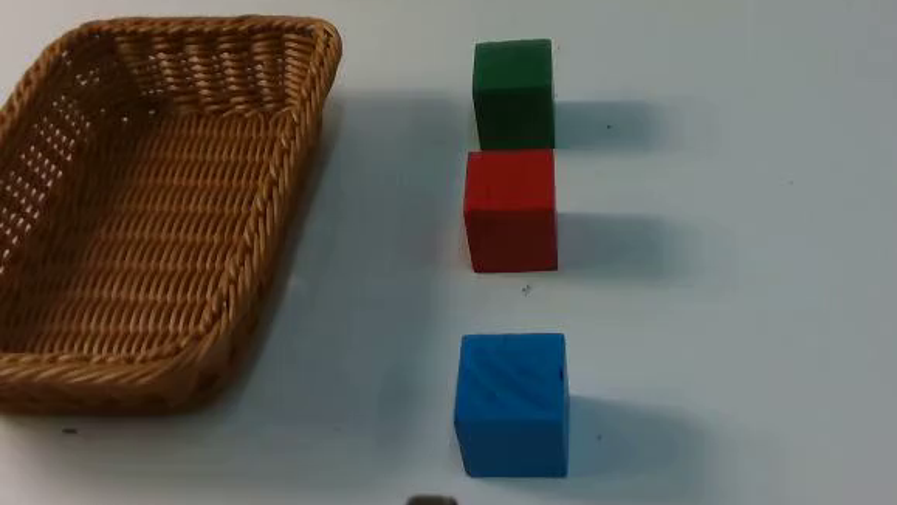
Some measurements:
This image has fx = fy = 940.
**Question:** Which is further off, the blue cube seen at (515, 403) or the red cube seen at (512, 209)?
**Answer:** the red cube

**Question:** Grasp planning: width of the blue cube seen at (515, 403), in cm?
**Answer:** 5.0 centimeters

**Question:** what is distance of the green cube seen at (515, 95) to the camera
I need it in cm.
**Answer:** 56.6 centimeters

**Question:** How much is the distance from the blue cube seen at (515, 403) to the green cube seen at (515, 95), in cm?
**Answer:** 22.6 centimeters

